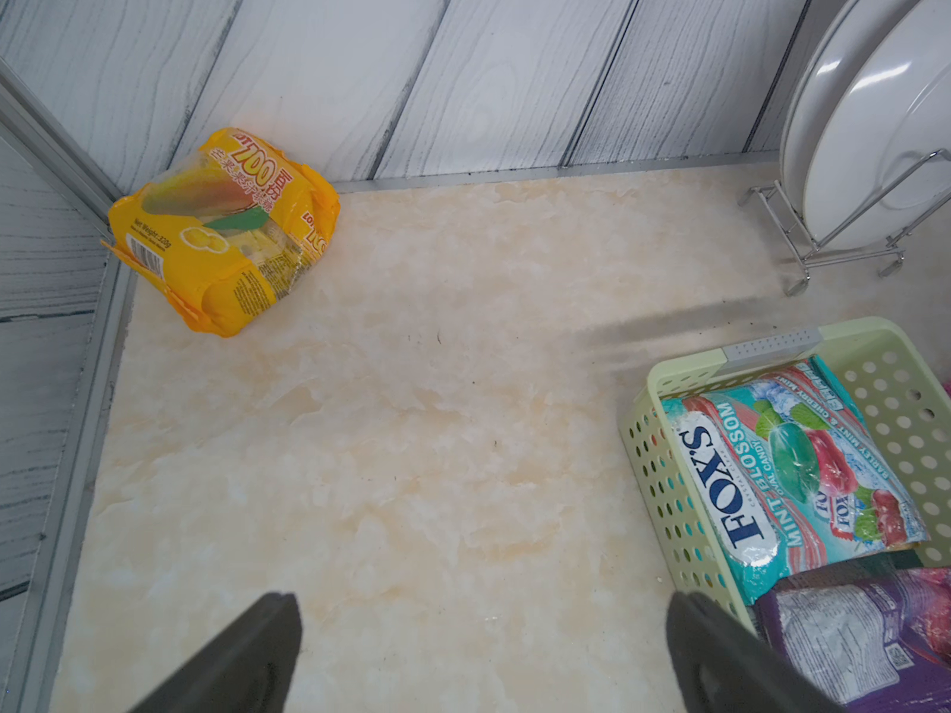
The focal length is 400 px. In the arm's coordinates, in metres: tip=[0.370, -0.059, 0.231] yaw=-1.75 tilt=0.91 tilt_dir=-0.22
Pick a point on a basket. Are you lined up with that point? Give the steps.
Basket: at (923, 434)
Spot straight below the gripper: (455, 588)
Gap right in the image ≈ 0.337 m
Gap up in the image ≈ 0.095 m
Image right, in the arm's axes = (cos(yaw), sin(yaw)) = (cos(-1.75), sin(-1.75)) = (-0.178, -0.984)
Image up, in the arm's axes = (-sin(yaw), cos(yaw)) = (0.984, -0.178)
Move = gap right · image right + gap up · image up = 0.337 · (-0.178, -0.984) + 0.095 · (0.984, -0.178) = (0.033, -0.349) m
Goal = tip + move = (0.370, -0.059) + (0.033, -0.349) = (0.403, -0.408) m
Distance to move = √(0.033² + (-0.349)²) = 0.351 m
Lined up (within 0.02 m)? 0.351 ≥ 0.02, so no
